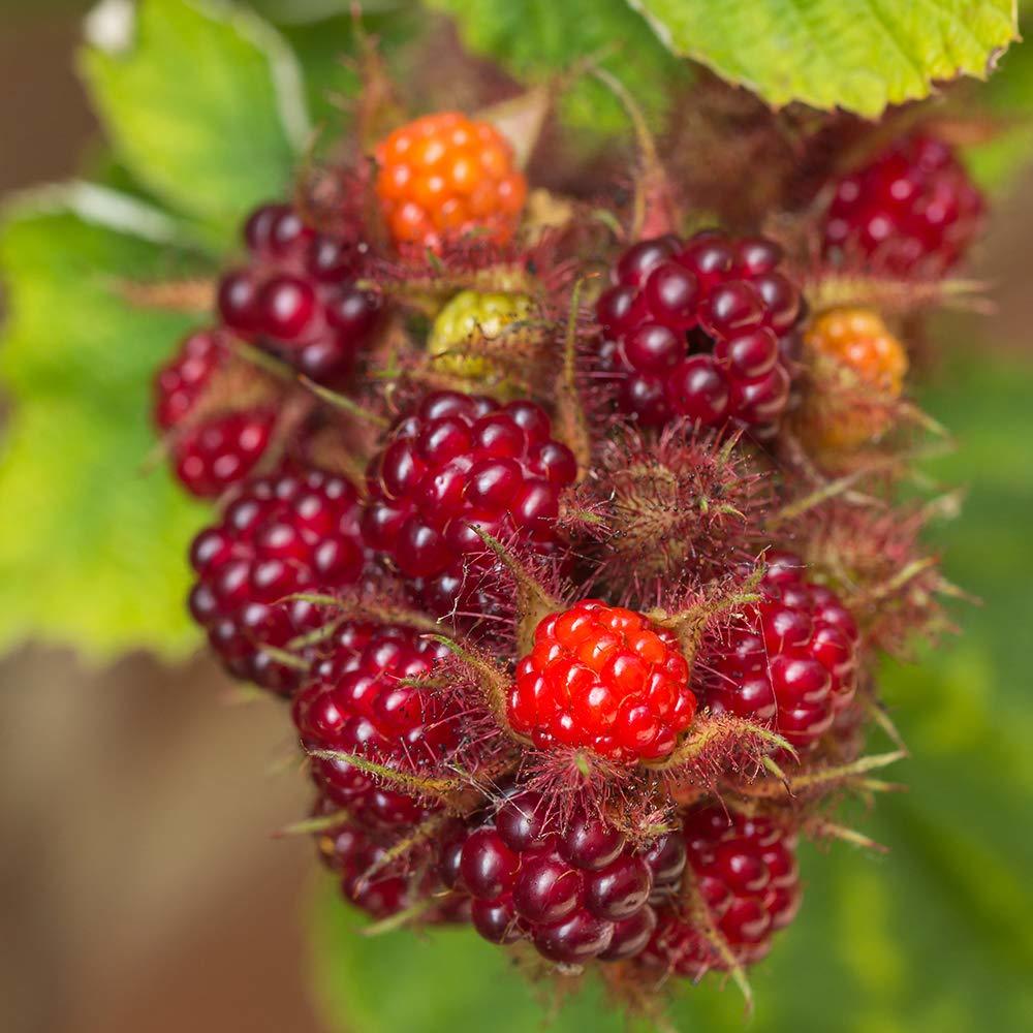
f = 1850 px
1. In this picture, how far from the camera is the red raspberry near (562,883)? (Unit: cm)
approximately 11.0 cm
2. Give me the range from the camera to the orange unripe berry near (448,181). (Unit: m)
approximately 0.129 m
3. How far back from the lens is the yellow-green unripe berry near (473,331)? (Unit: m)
approximately 0.121 m
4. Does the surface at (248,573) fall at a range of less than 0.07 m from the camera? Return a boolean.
false
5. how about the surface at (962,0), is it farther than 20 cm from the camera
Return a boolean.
false
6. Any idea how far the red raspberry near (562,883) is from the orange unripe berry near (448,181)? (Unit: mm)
approximately 50 mm
